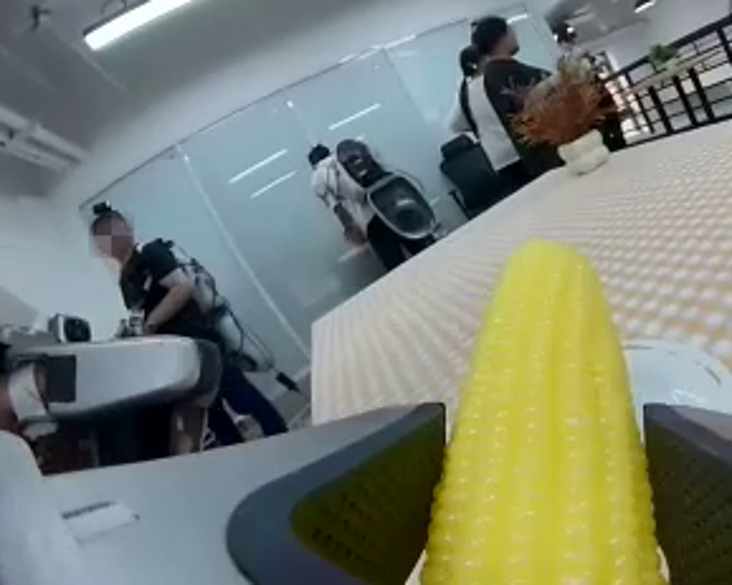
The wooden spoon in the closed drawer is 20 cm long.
What margin of depth does the spot at pixel 208,198 have over the spot at pixel 677,178? Roughly is fine.
308 cm

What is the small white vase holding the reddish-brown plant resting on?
The light patterned tabletop

Okay, the spot at pixel 424,143 versus the spot at pixel 629,257: which one's closer to the camera?
The spot at pixel 629,257

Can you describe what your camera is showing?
A yellow ear of corn is between the gripper's jaws beside a light patterned tabletop, with several people and glass panels in the background of an indoor room.

Range to the spot at pixel 439,150? Roughly is fine.
364 cm

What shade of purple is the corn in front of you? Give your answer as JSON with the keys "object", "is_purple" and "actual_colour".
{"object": "corn", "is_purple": false, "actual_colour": "yellow"}

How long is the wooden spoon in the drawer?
The wooden spoon is 20 cm long.

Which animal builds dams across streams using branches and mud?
The beaver

Check which of the spot at pixel 252,244 and the plate at 700,381 is farther from the camera.
The spot at pixel 252,244

